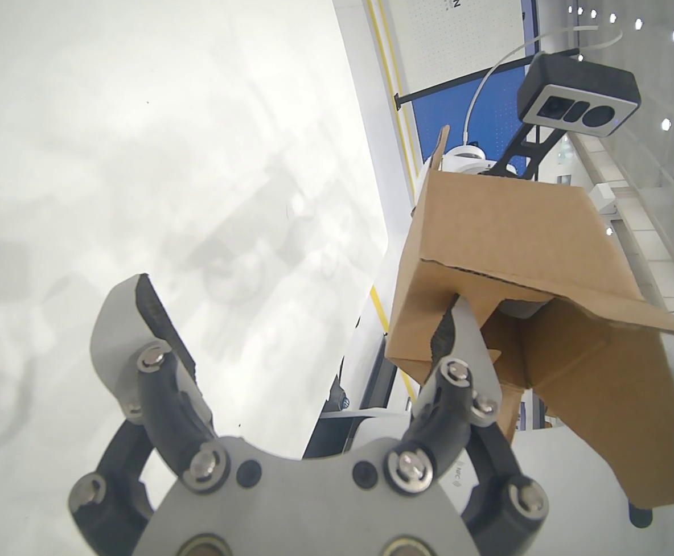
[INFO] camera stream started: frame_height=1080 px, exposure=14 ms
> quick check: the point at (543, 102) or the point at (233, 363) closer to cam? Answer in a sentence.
Looking at the point at (543, 102) and the point at (233, 363), what sits nearer the lens is the point at (543, 102).
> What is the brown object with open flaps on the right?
It is an open cardboard box.
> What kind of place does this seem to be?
An indoor lab or workshop
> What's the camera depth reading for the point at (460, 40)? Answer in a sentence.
Looking through the camera, the point at (460, 40) is about 87.3 inches away.
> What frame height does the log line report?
The log line reports a frame height of 1080 px.
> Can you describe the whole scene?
A two-fingered gripper reaches in from the bottom of the view, with its right finger by an open cardboard box. A large pale surface fills the left side, and a dark device with a silver front stands behind the box. Ceiling lights and a blue panel can be seen in the background.
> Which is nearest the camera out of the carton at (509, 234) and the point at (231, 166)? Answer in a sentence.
From the camera's viewpoint, the closer of the carton at (509, 234) and the point at (231, 166) is the carton at (509, 234).
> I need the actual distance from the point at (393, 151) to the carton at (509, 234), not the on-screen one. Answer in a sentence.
The actual distance between the point at (393, 151) and the carton at (509, 234) is close to 112.5 inches.
